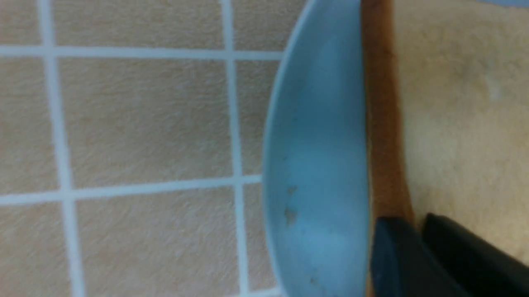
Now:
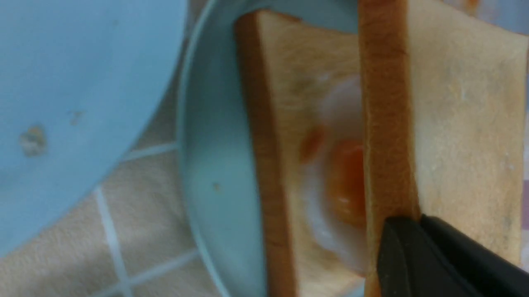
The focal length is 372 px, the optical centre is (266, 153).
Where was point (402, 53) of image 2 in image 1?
moved
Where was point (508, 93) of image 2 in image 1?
out of view
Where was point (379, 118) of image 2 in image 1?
moved
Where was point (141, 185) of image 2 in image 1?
out of view
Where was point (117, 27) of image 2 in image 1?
out of view
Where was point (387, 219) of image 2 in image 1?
on the gripper
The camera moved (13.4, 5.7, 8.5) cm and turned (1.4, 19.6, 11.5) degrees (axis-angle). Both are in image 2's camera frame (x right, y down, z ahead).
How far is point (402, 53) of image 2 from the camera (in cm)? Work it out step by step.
Same point in image 1: it moved, so can't triangulate
Depth by eye: about 10.8 cm
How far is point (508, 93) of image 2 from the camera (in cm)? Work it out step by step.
Same point in image 1: out of view, so can't triangulate
Depth by eye: about 17.9 cm
